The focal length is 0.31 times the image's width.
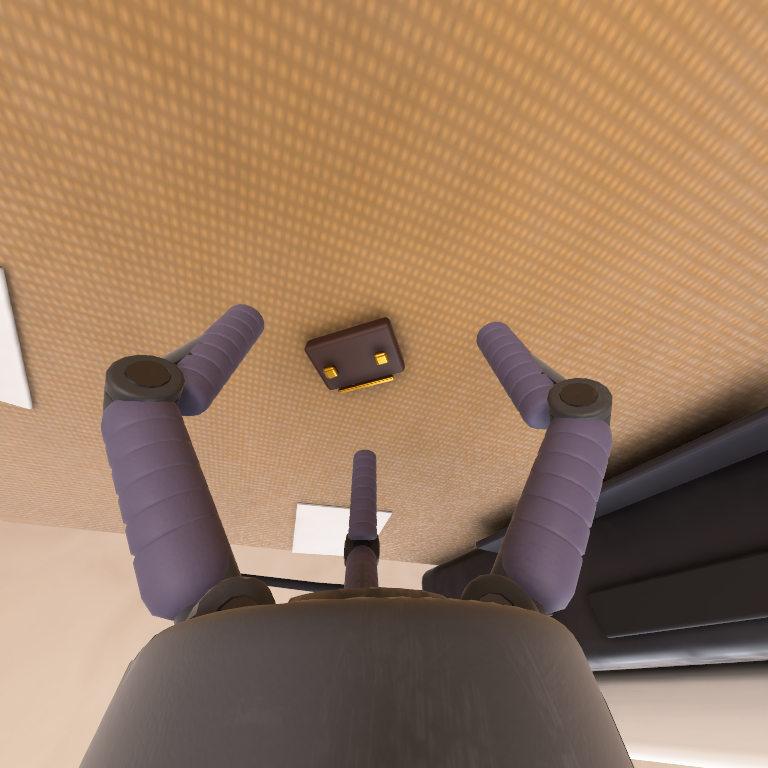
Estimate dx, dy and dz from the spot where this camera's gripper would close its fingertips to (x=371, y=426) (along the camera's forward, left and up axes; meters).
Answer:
(0.089, 0.003, -0.036)

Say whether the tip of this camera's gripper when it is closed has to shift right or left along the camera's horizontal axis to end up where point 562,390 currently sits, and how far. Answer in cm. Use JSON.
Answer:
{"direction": "right", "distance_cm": 5.4}

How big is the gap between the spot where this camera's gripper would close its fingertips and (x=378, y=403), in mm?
74

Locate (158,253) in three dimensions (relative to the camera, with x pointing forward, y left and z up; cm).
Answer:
(13.1, 10.9, 6.3)

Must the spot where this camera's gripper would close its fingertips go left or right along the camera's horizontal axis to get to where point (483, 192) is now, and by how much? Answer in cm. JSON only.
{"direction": "right", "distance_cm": 5.0}

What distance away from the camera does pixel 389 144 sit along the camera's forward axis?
0.349 ft

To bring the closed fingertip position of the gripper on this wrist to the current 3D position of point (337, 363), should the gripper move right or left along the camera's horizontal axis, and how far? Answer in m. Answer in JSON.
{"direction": "left", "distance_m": 0.021}

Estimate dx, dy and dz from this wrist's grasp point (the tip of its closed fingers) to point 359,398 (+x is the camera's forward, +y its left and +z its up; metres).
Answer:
(0.068, 0.011, -0.012)

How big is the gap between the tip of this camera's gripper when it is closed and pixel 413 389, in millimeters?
69

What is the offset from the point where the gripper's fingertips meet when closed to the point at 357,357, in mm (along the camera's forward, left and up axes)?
(30, 9, 14)

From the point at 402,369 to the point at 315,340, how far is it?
0.180 ft

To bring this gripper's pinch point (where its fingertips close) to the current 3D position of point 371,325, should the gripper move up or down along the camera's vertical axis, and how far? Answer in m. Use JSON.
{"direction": "up", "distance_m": 0.031}

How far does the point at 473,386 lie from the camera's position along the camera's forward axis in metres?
0.192

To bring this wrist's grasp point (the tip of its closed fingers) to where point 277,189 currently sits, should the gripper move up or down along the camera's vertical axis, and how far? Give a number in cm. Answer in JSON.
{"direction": "up", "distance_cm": 8.1}

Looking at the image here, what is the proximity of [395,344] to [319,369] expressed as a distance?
0.049 m

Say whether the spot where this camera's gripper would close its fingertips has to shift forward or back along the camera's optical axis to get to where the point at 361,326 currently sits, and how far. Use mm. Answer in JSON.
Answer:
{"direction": "forward", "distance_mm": 24}

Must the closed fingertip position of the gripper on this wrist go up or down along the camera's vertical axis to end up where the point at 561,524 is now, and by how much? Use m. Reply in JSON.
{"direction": "down", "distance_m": 0.029}

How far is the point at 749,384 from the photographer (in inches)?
7.72

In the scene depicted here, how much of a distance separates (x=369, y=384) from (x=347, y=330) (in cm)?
3.6

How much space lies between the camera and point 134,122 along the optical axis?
10.1 cm
